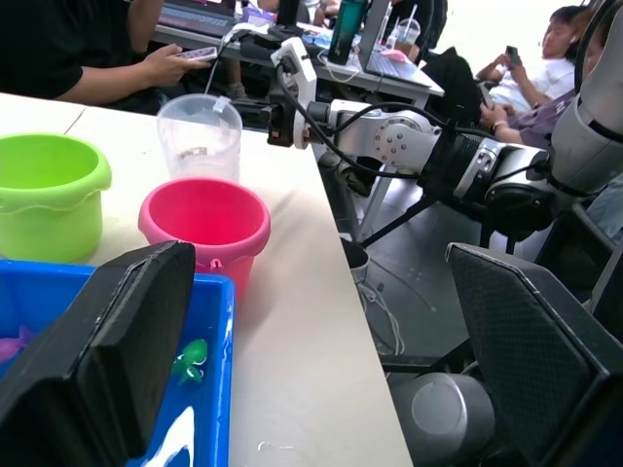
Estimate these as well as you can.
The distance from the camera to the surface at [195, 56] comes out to 924 mm.
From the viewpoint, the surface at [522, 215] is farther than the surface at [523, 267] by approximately 276 mm.
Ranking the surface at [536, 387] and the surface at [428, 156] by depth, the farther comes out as the surface at [428, 156].
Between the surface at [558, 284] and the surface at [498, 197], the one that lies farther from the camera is the surface at [498, 197].
